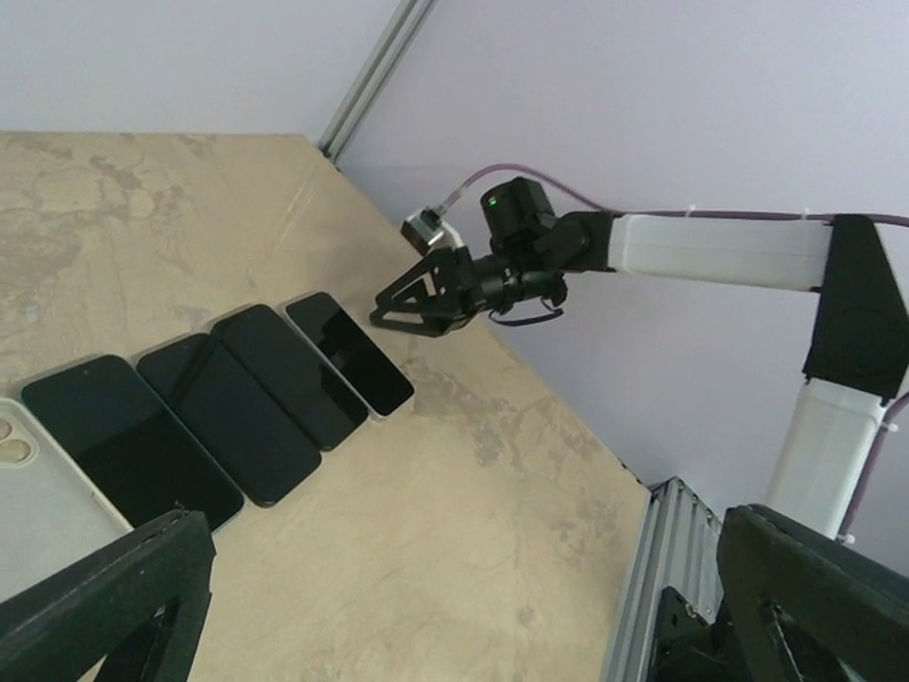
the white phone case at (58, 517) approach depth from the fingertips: 16.5 centimeters.
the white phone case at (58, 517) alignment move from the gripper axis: 22.9 centimeters to the left, 15.3 centimeters down.
